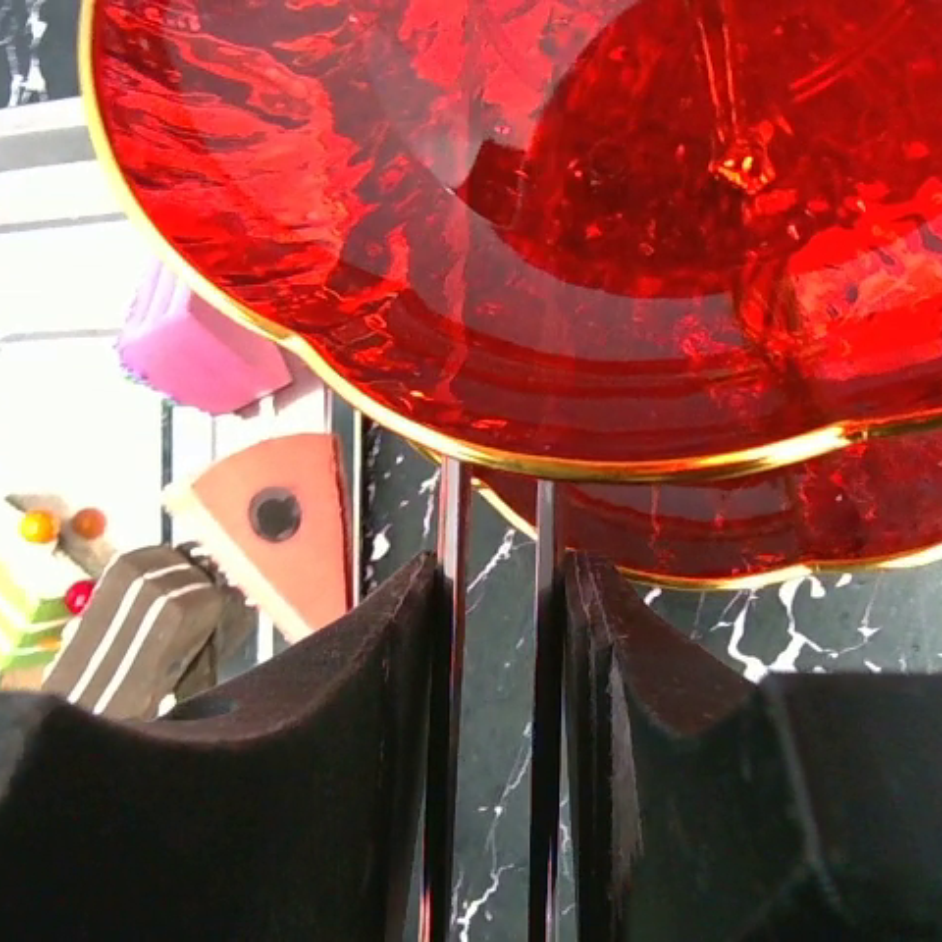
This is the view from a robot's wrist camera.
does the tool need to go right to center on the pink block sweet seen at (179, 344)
no
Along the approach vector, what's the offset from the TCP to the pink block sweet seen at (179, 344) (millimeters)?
100 millimeters or so.
